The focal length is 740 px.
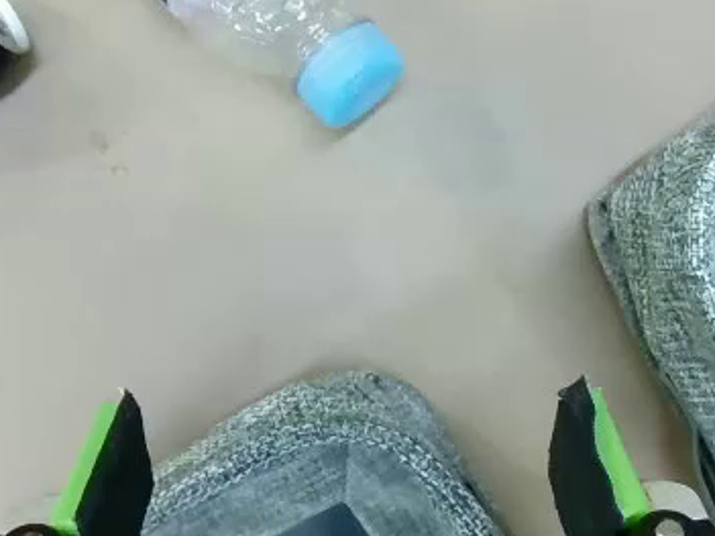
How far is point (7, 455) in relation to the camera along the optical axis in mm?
251

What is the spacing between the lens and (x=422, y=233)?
0.24 meters

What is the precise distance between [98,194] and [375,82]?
0.357ft

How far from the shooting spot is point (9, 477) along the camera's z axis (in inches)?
9.87

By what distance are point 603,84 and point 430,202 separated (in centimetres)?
7.3

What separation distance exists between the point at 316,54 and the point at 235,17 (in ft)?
0.10

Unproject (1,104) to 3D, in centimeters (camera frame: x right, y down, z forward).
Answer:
(-13.7, -6.2, 25.7)

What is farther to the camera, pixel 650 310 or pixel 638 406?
pixel 638 406

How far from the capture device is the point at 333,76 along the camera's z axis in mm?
209

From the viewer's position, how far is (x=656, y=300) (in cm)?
18.3

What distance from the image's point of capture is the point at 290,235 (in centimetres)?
24.5

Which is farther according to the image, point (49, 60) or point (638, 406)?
point (49, 60)

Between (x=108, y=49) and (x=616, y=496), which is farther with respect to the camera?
(x=108, y=49)

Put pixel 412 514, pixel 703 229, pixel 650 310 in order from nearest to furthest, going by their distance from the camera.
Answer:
1. pixel 703 229
2. pixel 650 310
3. pixel 412 514

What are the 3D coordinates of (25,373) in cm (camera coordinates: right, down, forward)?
(-12.1, 4.0, 25.2)

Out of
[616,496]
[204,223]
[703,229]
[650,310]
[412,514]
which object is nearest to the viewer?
[616,496]

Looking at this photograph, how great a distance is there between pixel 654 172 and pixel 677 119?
0.05 meters

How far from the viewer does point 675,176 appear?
0.17 m

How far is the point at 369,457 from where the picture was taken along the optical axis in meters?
0.23

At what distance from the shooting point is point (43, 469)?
0.25m

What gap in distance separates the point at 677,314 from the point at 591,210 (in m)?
0.07

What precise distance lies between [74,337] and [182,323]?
42 millimetres

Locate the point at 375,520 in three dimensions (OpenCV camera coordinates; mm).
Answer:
(7, 81, 230)
